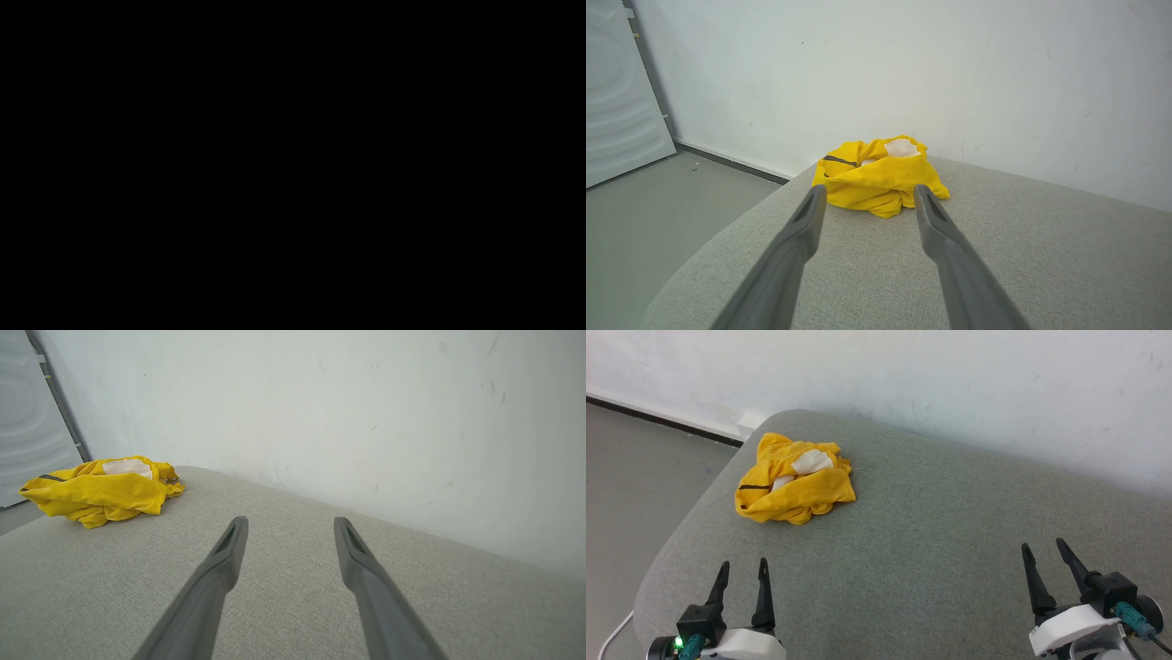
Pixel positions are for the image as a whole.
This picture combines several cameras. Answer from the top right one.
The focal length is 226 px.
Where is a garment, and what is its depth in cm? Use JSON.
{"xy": [879, 179], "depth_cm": 27.9}
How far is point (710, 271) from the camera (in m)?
0.25
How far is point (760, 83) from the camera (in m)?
0.81
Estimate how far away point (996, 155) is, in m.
0.59
